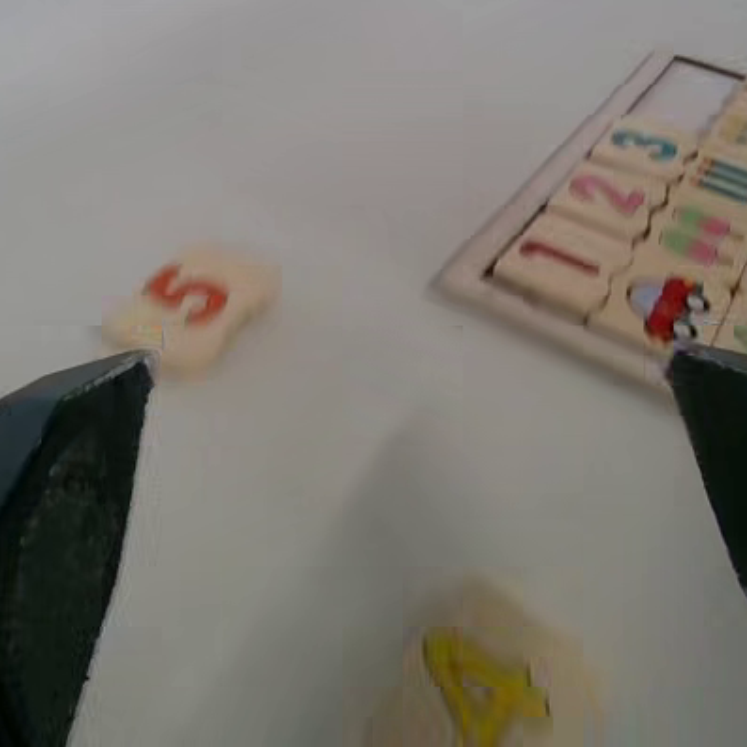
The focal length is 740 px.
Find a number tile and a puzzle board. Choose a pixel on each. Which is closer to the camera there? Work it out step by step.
Number tile: at (640, 145), depth: about 24.5 cm
Puzzle board: at (729, 209), depth: about 22.0 cm
Compare the depths: 22.0 < 24.5
Closer to the camera: puzzle board
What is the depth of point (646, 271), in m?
0.194
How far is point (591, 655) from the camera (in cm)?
12.1
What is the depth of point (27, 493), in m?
0.063
